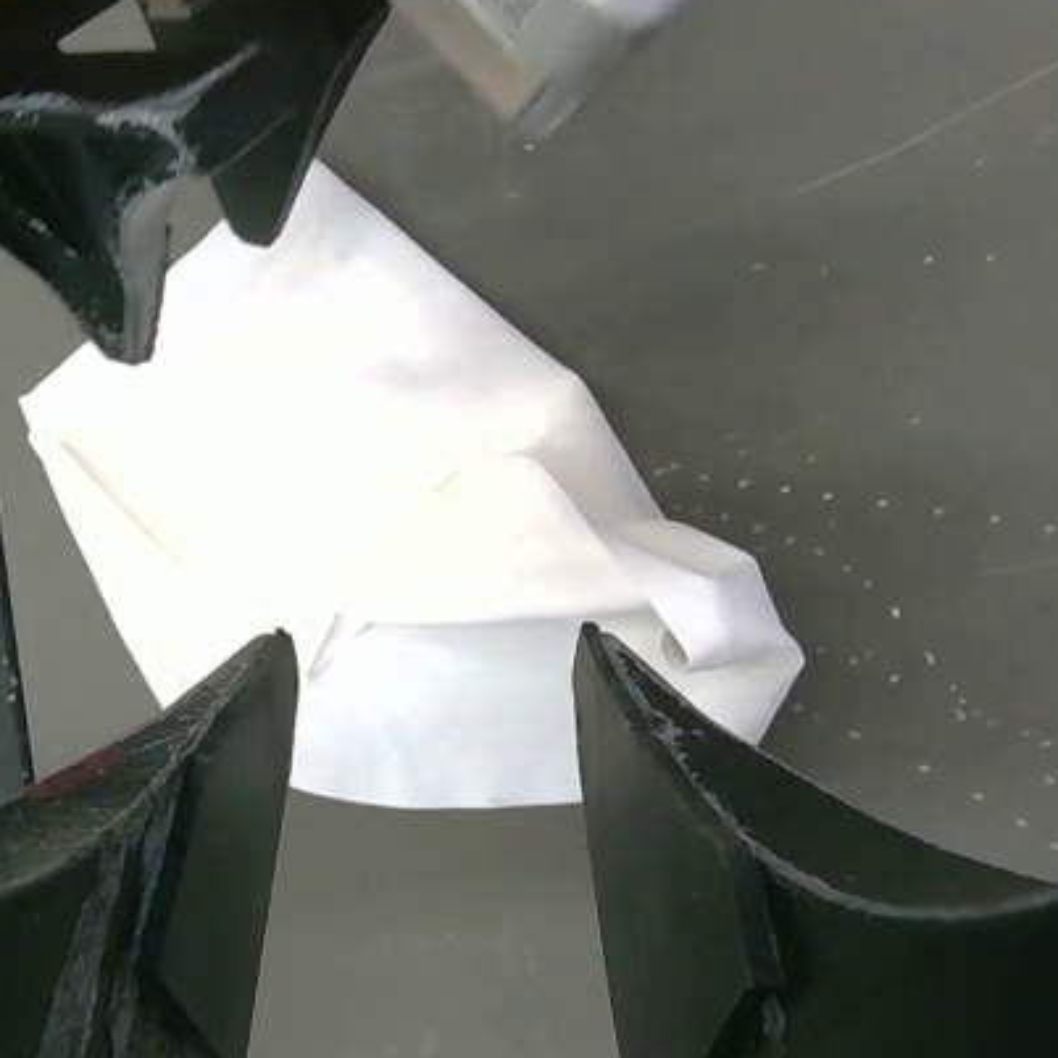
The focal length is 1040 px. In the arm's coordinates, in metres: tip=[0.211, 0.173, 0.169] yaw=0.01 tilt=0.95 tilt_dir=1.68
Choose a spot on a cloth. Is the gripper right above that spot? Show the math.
Cloth: at (346, 461)
Going straight down, the gripper lands at: (515, 630)
Error right in the image: about -0.052 m
Error up in the image: about 0.052 m
Image right, in the arm's axes = (cos(yaw), sin(yaw)) = (cos(0.01), sin(0.01)) = (1.000, 0.010)
Image up, in the arm's axes = (-sin(yaw), cos(yaw)) = (-0.010, 1.000)
Move = error right * image right + error up * image up = -0.052 * (1.000, 0.010) + 0.052 * (-0.010, 1.000) = (-0.053, 0.051) m
New position = tip + move = (0.211, 0.173) + (-0.053, 0.051) = (0.158, 0.224) m
Distance to move = sqrt((-0.053)^2 + 0.051^2) = 0.074 m
Lined up (within 0.02 m)? 0.074 >= 0.02, so no
